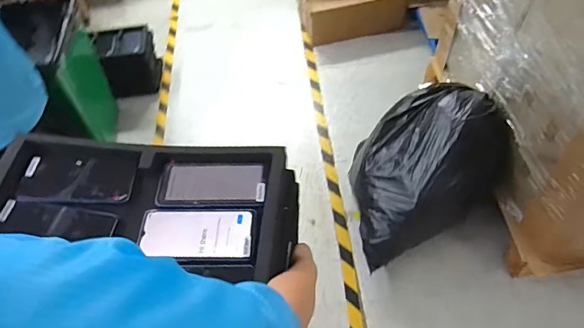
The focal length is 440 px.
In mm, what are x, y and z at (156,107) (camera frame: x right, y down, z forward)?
(-624, -260, 2031)

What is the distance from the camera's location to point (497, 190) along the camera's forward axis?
156.2 cm

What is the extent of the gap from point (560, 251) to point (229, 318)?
1407 mm

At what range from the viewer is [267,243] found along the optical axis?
572 mm

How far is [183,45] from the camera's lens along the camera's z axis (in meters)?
2.405

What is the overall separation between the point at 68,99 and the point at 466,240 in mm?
1470

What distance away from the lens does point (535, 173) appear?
4.575 ft

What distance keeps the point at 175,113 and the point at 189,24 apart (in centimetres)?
70.3

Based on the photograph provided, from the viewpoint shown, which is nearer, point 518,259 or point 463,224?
point 518,259

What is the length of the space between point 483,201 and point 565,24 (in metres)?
0.661

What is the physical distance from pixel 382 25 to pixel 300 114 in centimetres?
84.6

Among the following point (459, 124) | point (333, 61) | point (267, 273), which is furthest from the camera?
point (333, 61)

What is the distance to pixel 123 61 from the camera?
1.959 meters

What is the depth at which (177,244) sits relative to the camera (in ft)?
1.960

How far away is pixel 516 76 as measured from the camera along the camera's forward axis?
4.679 feet

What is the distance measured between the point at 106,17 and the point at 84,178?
7.471 ft

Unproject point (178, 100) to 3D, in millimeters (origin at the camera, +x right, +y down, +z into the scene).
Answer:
(-556, -313, 2149)

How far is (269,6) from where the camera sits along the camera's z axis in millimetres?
2577

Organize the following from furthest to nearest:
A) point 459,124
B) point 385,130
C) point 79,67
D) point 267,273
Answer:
point 79,67
point 385,130
point 459,124
point 267,273

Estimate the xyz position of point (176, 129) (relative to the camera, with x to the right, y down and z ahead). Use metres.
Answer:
(-0.535, -0.158, 2.043)

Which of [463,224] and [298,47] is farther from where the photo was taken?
[298,47]

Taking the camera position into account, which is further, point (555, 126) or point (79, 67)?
point (79, 67)

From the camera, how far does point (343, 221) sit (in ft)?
5.550
